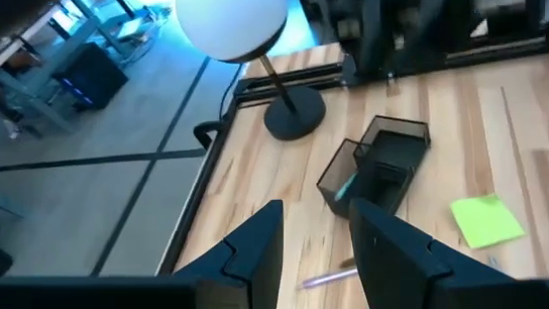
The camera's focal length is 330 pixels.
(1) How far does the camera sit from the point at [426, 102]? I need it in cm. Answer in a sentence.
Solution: The estimated depth of the point at [426, 102] from the camera is 66.5 cm.
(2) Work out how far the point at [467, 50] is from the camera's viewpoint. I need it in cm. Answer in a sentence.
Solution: The picture puts the point at [467, 50] at a depth of 68.1 cm.
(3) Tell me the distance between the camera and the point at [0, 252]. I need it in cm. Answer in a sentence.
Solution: Relative to the camera, the point at [0, 252] sits at a depth of 234.5 cm.
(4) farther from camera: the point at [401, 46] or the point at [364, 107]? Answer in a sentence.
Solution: Of the point at [401, 46] and the point at [364, 107], the one farther from the camera is the point at [364, 107].
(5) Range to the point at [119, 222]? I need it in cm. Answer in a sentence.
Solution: Measured from the camera, the point at [119, 222] is 217.2 cm away.
